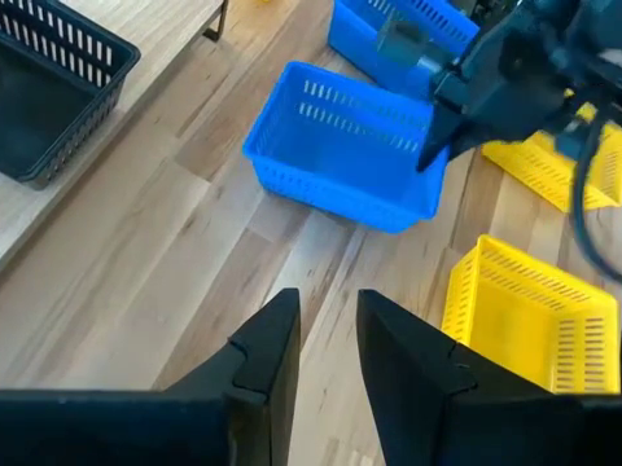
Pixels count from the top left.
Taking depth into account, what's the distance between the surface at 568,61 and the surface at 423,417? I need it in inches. 11.3
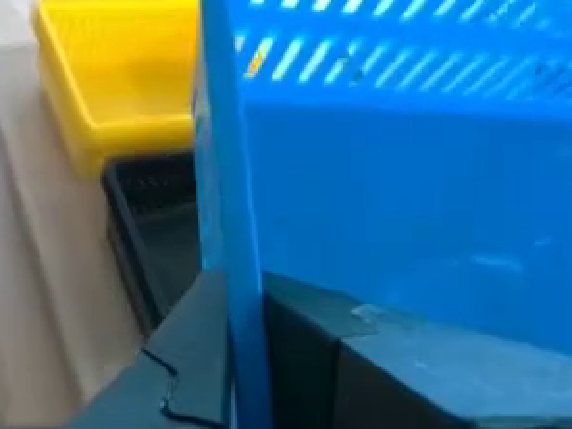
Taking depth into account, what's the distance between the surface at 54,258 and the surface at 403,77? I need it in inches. 11.5
